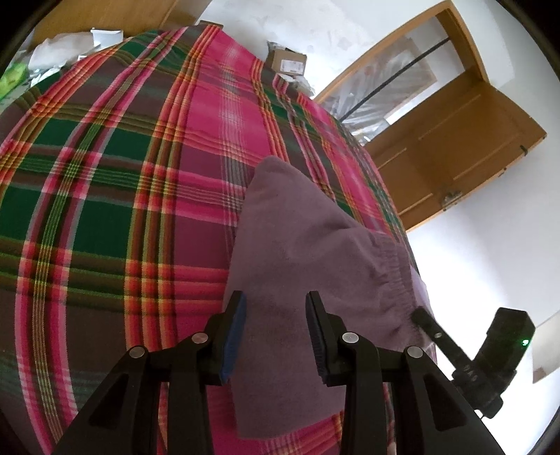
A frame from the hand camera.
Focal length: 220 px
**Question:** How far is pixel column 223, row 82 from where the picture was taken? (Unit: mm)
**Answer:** Somewhere near 273 millimetres.

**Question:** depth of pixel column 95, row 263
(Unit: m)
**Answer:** The camera is 0.089 metres from pixel column 95, row 263.

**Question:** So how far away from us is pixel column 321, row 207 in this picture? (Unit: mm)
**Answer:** Approximately 176 millimetres.

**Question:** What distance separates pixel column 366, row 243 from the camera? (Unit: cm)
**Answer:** That's 20.8 centimetres.

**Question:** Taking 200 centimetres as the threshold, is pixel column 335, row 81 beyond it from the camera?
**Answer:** Nope.

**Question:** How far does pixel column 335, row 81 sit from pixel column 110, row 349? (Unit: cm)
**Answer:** Best guess: 157.2 centimetres.

